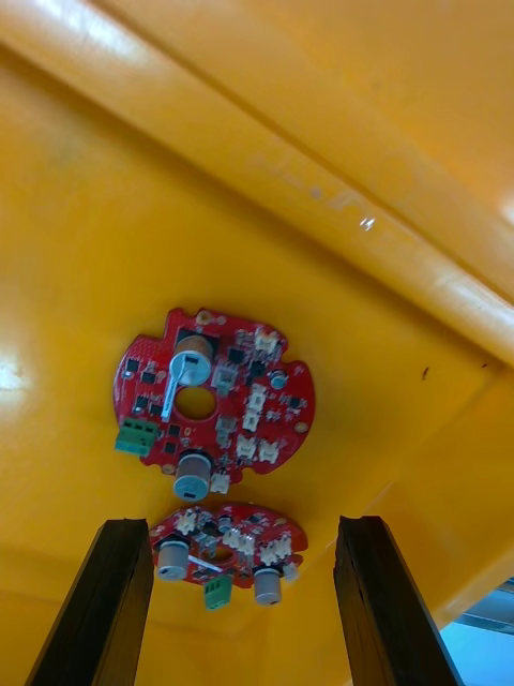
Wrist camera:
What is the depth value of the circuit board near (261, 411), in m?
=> about 0.19 metres
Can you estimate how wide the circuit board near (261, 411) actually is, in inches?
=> about 4 inches
